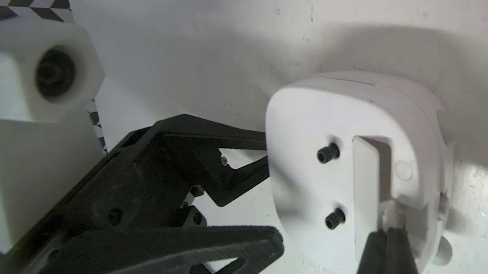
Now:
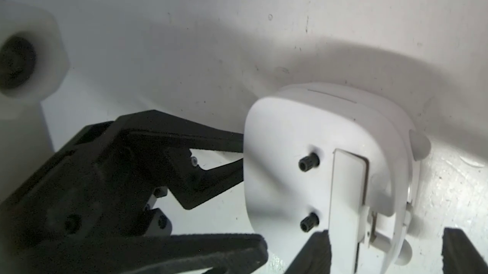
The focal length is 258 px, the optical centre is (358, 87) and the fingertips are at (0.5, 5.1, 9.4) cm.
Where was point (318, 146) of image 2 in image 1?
[336, 135]
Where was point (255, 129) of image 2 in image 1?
[274, 123]
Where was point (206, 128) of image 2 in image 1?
[231, 128]
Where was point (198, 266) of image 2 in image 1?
[218, 257]
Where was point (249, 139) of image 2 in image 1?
[270, 134]
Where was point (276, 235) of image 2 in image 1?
[304, 234]
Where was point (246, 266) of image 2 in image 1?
[263, 258]
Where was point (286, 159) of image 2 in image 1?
[306, 152]
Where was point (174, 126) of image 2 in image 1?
[202, 128]
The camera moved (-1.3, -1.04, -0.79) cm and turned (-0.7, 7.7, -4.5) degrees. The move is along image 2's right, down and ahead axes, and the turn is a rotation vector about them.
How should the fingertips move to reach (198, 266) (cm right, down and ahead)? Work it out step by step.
Same point in image 1: (218, 257)
Lens distortion: small
With the camera's turn undone = (218, 257) rotated by (0.7, -7.7, 4.5) degrees = (156, 254)
Shift in x = 156 − 198 = -42 px
Pixels from centre = 156 − 358 = -202 px
Depth = (focal length × move right − pixels from centre × move ahead) / shift = (258 × (-1.3) − (-202) × (-0.79)) / (-42) = (-335.4 − 159.58) / (-42) = -494.98 / (-42) = 11.8 cm
Right of the camera ≈ -7.4 cm
Down from the camera ≈ 7.7 cm
Offset = (right, down, depth) − fingertips = (-7.4, 7.7, 11.8) − (0.5, 5.1, 9.4) = (-7.9, 2.6, 2.4) cm
Between the fingers? no
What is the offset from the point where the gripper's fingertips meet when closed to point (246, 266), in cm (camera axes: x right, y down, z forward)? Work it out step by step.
Same point in image 1: (263, 258)
Lens distortion: small
With the camera's turn undone = (263, 258) rotated by (0.7, -7.7, 4.5) degrees = (208, 255)
Shift in x = 208 − 246 = -38 px
Pixels from centre = 208 − 358 = -150 px
Depth = (focal length × move right − pixels from centre × move ahead) / shift = (258 × (-1.3) − (-150) × (-0.79)) / (-38) = (-335.4 − 118.5) / (-38) = -453.9 / (-38) = 11.9 cm
Right of the camera ≈ -5.2 cm
Down from the camera ≈ 7.7 cm
Offset = (right, down, depth) − fingertips = (-5.2, 7.7, 11.9) − (0.5, 5.1, 9.4) = (-5.7, 2.6, 2.5) cm
Between the fingers? no
